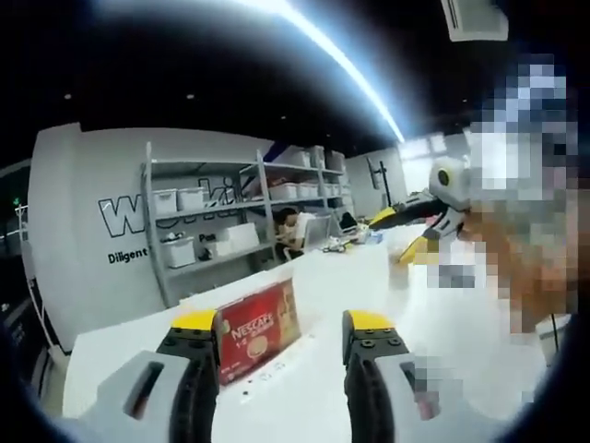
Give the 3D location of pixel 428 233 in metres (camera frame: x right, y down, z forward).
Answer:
(0.182, 0.015, 0.205)

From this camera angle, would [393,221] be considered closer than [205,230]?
Yes

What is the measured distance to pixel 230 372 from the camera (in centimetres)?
28.4

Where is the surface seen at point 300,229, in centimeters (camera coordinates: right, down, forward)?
(13.9, 7.9, 214.6)

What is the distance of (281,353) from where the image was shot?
0.371 meters

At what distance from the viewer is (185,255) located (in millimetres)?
1700

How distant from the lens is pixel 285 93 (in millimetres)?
2189

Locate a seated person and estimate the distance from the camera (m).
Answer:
(297, 231), 2.149 m

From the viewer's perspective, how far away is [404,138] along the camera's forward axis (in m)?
4.277

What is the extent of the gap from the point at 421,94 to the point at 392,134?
1924 millimetres

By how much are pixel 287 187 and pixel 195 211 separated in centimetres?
146.4

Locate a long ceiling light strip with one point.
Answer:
(332, 55)

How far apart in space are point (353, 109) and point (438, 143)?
117.81 inches

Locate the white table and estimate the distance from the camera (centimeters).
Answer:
(313, 286), 75.3 centimeters

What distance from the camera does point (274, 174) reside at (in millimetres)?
3289

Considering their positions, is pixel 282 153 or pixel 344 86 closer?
pixel 344 86

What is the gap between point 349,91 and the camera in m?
2.285

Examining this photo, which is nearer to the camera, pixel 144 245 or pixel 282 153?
pixel 144 245

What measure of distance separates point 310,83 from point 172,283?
299.9 centimetres

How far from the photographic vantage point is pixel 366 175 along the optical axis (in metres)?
4.810
